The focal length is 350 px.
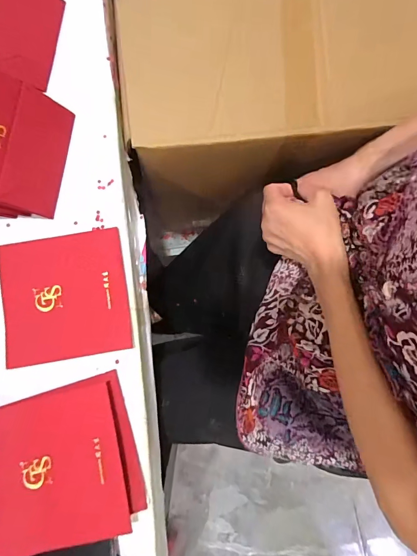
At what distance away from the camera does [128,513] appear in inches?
13.82

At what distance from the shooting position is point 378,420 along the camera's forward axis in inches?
12.25

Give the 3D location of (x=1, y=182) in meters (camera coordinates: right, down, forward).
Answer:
(-0.222, -0.103, 0.359)

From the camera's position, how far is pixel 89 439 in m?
0.365

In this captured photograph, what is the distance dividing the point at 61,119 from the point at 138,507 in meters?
0.438

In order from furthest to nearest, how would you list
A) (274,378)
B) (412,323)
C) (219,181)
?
1. (219,181)
2. (274,378)
3. (412,323)

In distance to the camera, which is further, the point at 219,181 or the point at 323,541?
the point at 323,541

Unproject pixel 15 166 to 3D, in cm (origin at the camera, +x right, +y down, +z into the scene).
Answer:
(-21.5, -12.5, 37.1)

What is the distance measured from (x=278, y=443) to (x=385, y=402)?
0.212 meters

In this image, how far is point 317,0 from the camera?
16.35 inches

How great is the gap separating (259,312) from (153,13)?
402 mm

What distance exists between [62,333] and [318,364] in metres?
0.288

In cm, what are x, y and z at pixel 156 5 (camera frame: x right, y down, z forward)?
(-6.5, -34.3, 40.7)

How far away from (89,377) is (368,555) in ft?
4.156

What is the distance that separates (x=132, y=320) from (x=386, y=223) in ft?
0.914

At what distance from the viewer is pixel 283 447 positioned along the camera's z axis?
0.487m

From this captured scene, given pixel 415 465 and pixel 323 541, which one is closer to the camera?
pixel 415 465

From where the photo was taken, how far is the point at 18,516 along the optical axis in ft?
1.144

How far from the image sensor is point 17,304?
387 millimetres

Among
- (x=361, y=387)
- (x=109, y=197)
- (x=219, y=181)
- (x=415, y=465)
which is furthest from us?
(x=219, y=181)

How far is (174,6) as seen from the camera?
0.408 metres

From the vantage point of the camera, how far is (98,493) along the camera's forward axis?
35.0 cm

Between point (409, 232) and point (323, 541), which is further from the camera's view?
point (323, 541)
